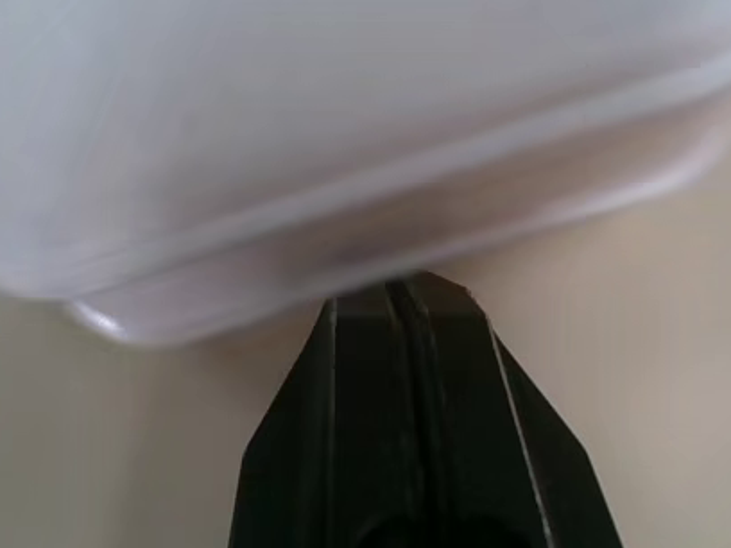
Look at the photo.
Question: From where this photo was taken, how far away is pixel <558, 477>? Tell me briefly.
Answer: About 6.1 cm.

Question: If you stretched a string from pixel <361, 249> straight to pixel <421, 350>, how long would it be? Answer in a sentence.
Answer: I'd say 1.6 cm.

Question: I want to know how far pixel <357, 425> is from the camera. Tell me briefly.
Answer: Roughly 6.2 cm from the viewpoint.

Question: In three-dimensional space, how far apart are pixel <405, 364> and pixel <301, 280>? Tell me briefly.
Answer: roughly 2.1 cm

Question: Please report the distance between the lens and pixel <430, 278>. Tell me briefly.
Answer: Around 7.4 cm.

